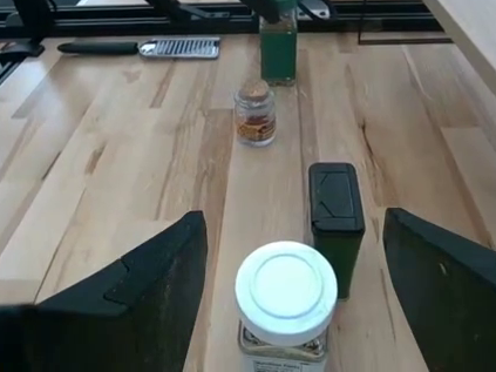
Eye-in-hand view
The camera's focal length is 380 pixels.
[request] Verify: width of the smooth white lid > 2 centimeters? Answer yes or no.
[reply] Yes.
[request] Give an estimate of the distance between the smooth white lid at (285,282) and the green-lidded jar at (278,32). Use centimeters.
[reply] 32.7 centimeters.
